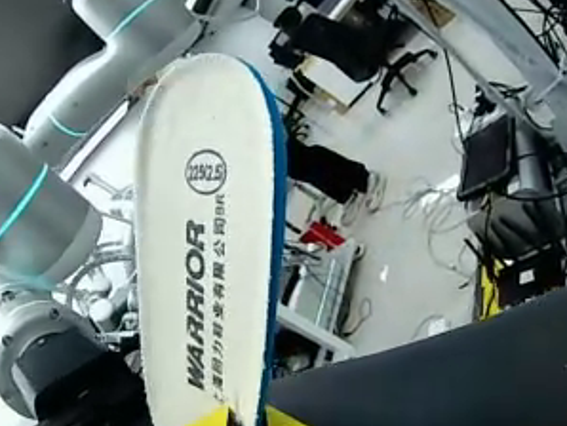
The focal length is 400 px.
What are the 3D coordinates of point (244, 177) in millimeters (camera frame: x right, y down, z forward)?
(-10, -9, 100)

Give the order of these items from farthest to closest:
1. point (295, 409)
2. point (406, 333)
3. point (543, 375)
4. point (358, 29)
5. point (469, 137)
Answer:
point (358, 29) → point (406, 333) → point (469, 137) → point (295, 409) → point (543, 375)

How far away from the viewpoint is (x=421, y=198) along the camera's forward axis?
1.94m

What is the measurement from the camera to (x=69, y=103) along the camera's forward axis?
513 mm

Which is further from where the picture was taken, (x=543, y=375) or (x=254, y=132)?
(x=543, y=375)

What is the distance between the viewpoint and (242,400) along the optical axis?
9.9cm

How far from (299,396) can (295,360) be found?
1.56 metres

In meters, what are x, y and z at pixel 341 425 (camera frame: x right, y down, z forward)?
(0.049, 0.165, 0.284)

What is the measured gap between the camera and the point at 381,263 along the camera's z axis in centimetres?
191.8

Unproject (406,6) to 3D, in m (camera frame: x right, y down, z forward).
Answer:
(0.300, -0.504, 0.851)

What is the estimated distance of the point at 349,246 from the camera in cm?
214.5

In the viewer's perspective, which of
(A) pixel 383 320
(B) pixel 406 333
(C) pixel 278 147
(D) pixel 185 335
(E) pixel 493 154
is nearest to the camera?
(C) pixel 278 147

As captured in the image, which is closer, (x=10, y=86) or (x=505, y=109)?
(x=505, y=109)

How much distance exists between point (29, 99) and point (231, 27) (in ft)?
11.97

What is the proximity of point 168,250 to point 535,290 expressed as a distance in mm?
1054

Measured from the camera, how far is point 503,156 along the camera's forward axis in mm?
924

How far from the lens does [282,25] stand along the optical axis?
273.7 centimetres

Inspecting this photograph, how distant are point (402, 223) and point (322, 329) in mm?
695

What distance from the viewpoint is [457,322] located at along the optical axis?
124.4 centimetres

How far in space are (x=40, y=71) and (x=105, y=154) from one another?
162.8 centimetres

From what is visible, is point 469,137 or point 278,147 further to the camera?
point 469,137

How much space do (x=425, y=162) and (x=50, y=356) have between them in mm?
2159

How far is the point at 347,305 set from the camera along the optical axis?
6.408 feet
